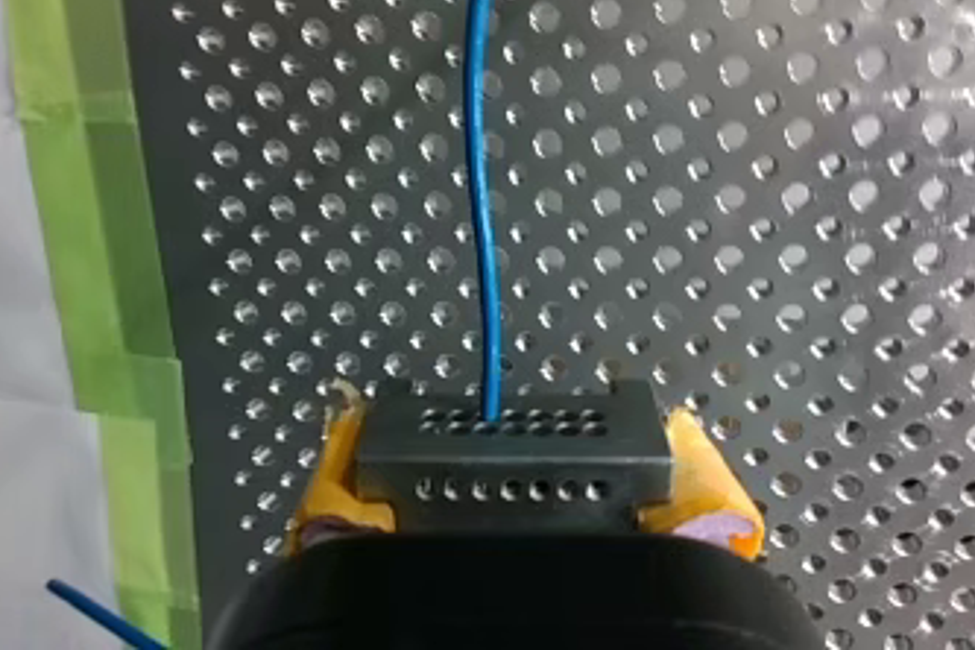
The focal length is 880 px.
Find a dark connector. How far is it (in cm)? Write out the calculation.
Pixel: (513, 440)
Edges: (355, 456), (669, 456)
Apparent size = 669 - 355 = 314 px
Physical size: about 4.1 cm
Distance = focal length * physical size / apparent size = 880 * 4.1 / 314 = 11.5 cm
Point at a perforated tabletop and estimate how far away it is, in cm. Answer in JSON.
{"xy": [824, 241], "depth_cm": 28.4}
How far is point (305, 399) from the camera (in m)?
0.34
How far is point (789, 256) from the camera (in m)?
0.29
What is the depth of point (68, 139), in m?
0.34
